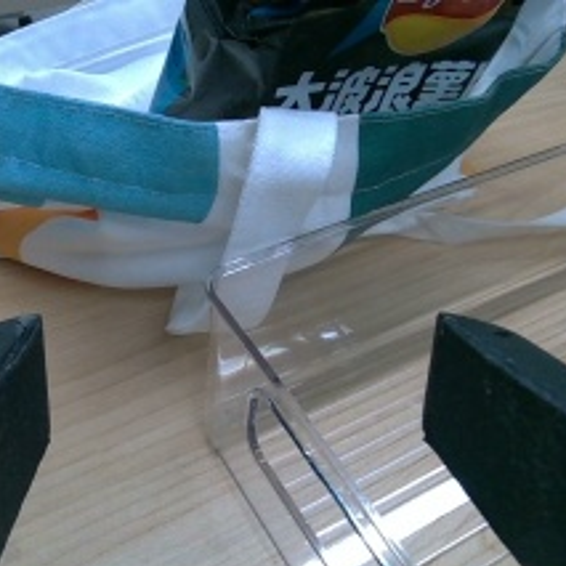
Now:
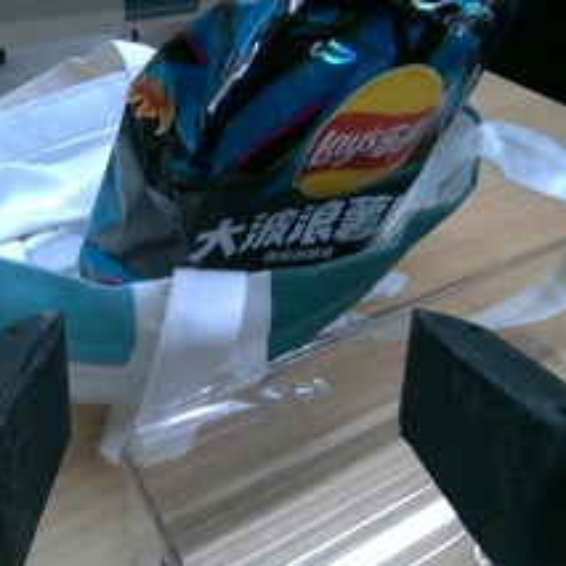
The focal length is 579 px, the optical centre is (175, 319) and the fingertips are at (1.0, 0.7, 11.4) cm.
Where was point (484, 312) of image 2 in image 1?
[563, 211]
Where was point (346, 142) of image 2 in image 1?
out of view
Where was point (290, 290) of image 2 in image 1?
[377, 139]
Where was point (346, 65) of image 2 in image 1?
out of view
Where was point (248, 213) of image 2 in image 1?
[329, 67]
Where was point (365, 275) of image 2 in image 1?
[453, 133]
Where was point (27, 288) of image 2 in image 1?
[105, 131]
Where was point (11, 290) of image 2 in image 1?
[88, 135]
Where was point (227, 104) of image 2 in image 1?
out of view
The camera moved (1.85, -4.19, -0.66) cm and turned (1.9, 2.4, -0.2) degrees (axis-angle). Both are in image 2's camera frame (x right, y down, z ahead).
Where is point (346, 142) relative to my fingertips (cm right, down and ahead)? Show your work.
In image 1: out of view, so can't triangulate
Estimated depth: about 19.3 cm
Right of the camera = (x - centre x) * depth / focal length = (346 - 175) * 19.3 / 579 = 5.7 cm
Down from the camera = (y - centre y) * depth / focal length = (142 - 319) * 19.3 / 579 = -5.9 cm
Offset = (right, down, depth) - fingertips = (5.7, -5.9, 19.3) - (1.0, 0.7, 11.4) = (4.7, -6.6, 7.9) cm
Between the fingers? no
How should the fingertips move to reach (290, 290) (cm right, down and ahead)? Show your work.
In image 1: (377, 139)
Lens distortion: small
With the camera's turn undone = (377, 139) rotated by (-1.9, -2.4, 0.2) degrees = (349, 163)
Shift in y = 163 - 290 = -127 px
Pixels from centre = 163 - 319 = -156 px
Depth = (focal length * move down - pixels from centre * move ahead) / shift = (579 * (-4.19) - (-156) * (-0.66)) / (-127) = (-2426.01 - 102.96) / (-127) = -2528.97 / (-127) = 19.9 cm
Right of the camera = (x - centre x) * depth / focal length = (290 - 175) * 19.9 / 579 = 4.0 cm
Down from the camera = (y - centre y) * depth / focal length = (290 - 319) * 19.9 / 579 = -1.0 cm
Offset = (right, down, depth) - fingertips = (4.0, -1.0, 19.9) - (1.0, 0.7, 11.4) = (3.0, -1.7, 8.5) cm
Between the fingers? no
